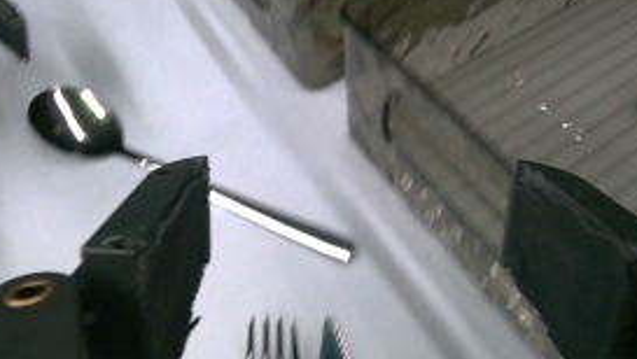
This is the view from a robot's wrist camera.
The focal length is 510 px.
does the camera sit more than 0.1 m from pixel [423, 106]
yes
Given 0.12 m, is pixel [313, 1] nearer the camera than that?
no
Estimate depth: pixel [526, 325]. I need it in m. Reply in plain English.
Estimated at 0.189 m.
